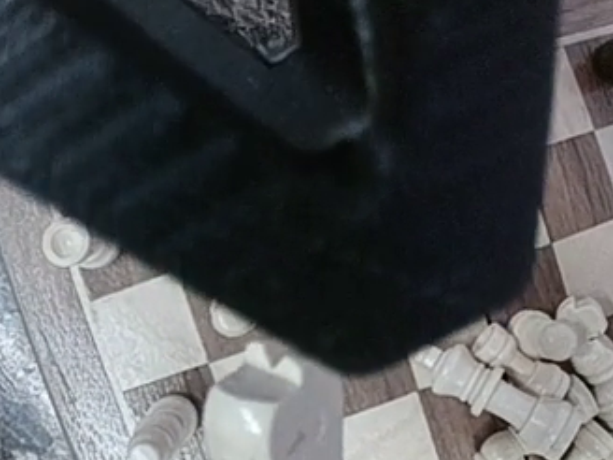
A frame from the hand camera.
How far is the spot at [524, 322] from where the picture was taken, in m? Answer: 0.191 meters
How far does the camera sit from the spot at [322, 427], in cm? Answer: 7.1 centimeters
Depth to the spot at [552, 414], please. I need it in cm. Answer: 17.0 centimeters
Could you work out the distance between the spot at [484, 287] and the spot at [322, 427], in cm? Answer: 3.4 centimeters
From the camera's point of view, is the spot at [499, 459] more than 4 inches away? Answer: yes
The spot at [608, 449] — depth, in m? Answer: 0.184 meters
